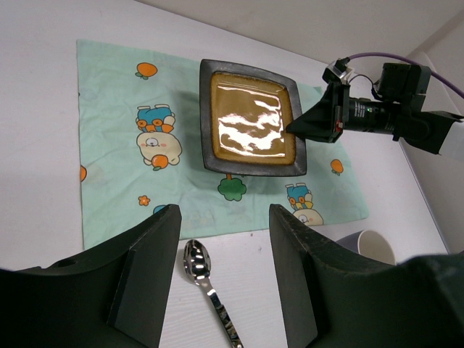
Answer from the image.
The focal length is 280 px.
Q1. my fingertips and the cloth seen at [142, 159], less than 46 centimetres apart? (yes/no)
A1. Yes.

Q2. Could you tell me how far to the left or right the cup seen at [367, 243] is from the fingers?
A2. Right: 22.6 centimetres.

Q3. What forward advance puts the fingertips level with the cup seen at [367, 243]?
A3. 12.6 centimetres.

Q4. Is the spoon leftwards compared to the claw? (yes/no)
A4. Yes.

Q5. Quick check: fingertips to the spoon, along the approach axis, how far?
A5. 7.2 centimetres.

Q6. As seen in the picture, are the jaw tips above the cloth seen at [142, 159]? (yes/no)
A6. No.

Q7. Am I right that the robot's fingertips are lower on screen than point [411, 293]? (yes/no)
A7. No.

